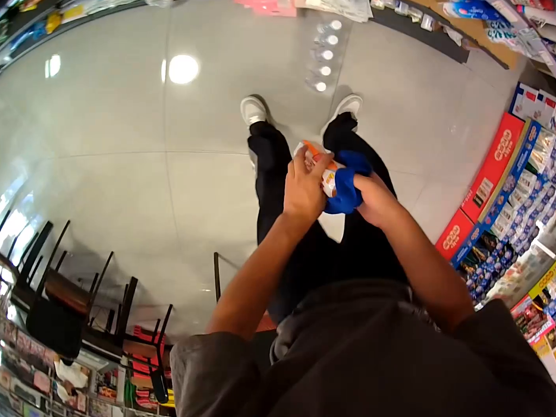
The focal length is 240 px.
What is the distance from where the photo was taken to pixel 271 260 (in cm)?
38.5

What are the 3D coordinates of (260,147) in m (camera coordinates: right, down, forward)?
(-0.074, -0.244, 0.952)

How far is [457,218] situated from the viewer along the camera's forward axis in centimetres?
154.2

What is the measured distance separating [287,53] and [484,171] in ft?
5.287

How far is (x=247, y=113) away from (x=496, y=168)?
1.671 meters

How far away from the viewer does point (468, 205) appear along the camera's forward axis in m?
1.410

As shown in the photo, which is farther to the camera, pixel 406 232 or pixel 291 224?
pixel 291 224

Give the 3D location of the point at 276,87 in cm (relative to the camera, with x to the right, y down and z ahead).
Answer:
(-1.9, -57.8, 105.4)

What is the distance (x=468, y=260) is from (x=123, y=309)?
8.823 ft

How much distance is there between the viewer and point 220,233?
143.2 cm

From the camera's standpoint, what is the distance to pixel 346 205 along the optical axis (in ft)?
1.352

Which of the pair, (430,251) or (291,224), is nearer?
(430,251)

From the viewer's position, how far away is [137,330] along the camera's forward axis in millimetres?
1908

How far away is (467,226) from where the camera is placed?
140.0 cm

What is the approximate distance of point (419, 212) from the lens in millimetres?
1594

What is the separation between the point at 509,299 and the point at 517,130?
1.549 meters

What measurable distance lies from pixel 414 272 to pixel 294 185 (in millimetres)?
278

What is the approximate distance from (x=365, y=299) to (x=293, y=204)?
0.223 m

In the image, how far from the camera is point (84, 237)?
4.674 feet

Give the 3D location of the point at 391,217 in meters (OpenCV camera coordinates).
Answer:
(0.194, 0.015, 0.381)
